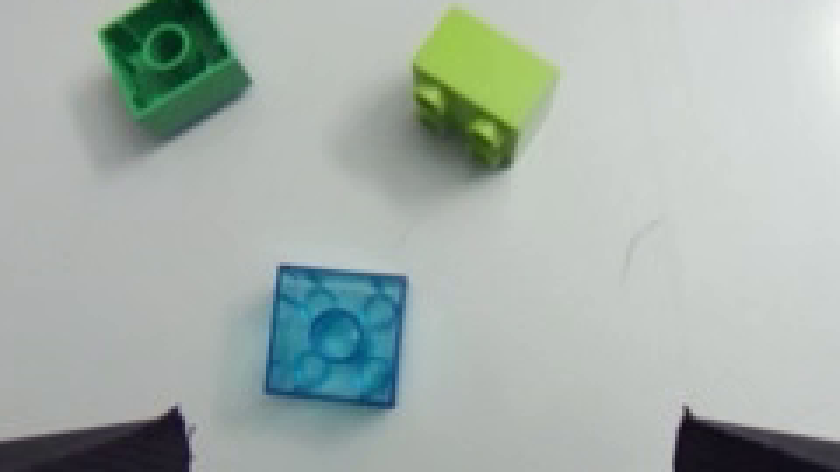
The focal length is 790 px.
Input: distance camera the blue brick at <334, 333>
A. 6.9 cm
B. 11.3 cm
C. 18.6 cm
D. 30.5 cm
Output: C
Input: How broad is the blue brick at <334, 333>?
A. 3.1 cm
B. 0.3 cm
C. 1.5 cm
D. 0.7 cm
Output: A
